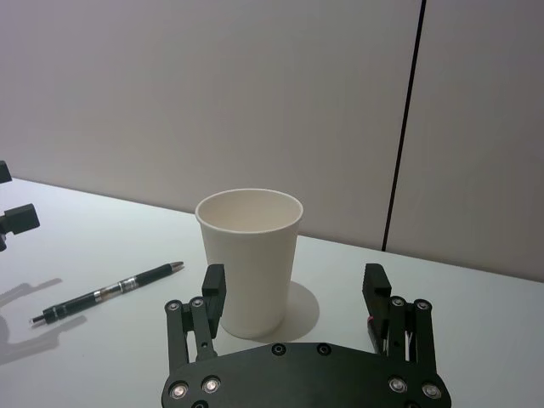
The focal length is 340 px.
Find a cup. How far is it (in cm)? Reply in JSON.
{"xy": [248, 224], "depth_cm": 31.5}
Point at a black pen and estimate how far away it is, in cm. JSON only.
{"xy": [57, 312], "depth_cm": 30.9}
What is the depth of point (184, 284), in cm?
36.4
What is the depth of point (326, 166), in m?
0.420
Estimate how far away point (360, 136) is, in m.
0.391
